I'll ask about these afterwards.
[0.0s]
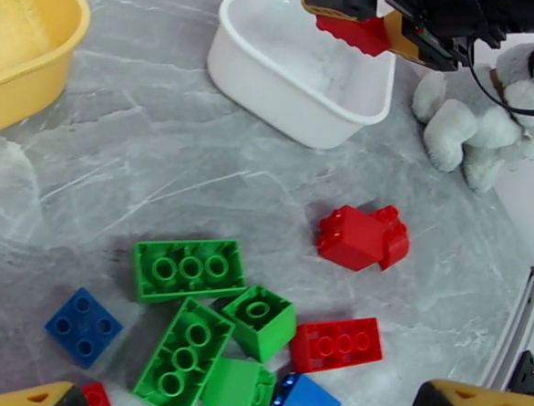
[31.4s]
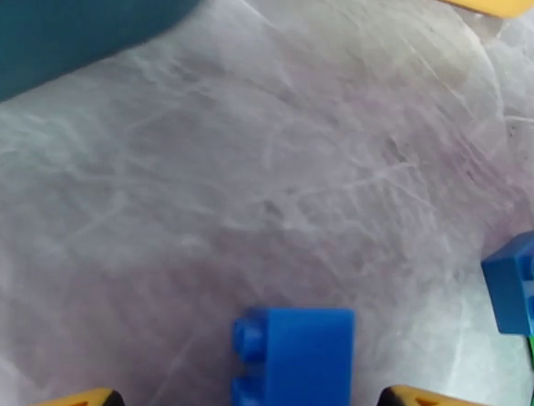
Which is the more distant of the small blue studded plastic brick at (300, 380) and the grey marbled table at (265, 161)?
the grey marbled table

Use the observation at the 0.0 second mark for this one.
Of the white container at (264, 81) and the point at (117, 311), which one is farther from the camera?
the white container at (264, 81)

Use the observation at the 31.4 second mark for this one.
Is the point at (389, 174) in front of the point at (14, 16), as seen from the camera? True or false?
false

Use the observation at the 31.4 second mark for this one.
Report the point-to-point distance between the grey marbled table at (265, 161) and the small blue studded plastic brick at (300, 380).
roughly 6.6 cm

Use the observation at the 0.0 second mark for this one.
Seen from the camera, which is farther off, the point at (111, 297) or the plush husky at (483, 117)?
the plush husky at (483, 117)

